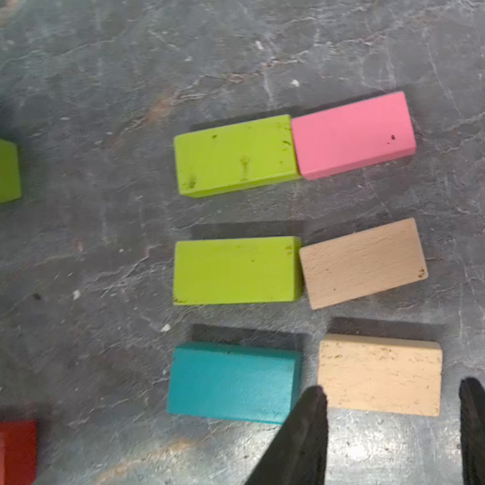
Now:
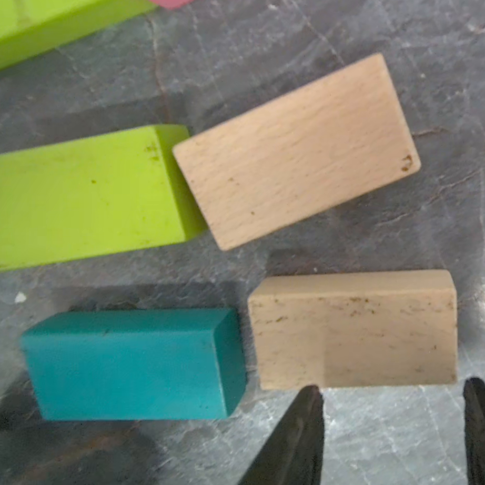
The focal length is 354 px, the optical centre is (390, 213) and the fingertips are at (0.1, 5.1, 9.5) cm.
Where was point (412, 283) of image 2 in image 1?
[417, 344]
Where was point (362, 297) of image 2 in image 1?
[388, 348]
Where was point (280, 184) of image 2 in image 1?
[352, 276]
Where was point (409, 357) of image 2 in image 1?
[411, 392]
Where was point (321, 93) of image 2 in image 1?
[382, 232]
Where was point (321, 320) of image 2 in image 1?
[361, 360]
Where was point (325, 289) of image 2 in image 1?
[366, 341]
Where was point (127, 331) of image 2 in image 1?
[241, 353]
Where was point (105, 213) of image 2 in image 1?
[254, 278]
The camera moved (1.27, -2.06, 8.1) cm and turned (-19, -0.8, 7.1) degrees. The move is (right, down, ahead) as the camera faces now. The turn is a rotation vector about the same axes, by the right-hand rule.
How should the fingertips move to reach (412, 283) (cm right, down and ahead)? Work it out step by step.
Same point in image 1: (417, 344)
Lens distortion: small, but non-square pixels can throw off triangulation
Estimated depth ≈ 10.4 cm
Right of the camera ≈ 0.6 cm
Down from the camera ≈ 1.9 cm
From the fingertips = (right, down, depth) - fingertips = (0.6, 1.9, 10.4) - (0.1, 5.1, 9.5) = (0.5, -3.2, 0.9) cm
Between the fingers? no
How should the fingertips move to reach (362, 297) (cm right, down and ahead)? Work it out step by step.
Same point in image 1: (388, 348)
Lens distortion: small, but non-square pixels can throw off triangulation
Estimated depth ≈ 10.0 cm
Right of the camera ≈ -0.8 cm
Down from the camera ≈ 2.2 cm
From the fingertips = (right, down, depth) - fingertips = (-0.8, 2.2, 10.0) - (0.1, 5.1, 9.5) = (-0.9, -2.9, 0.5) cm
Between the fingers? no
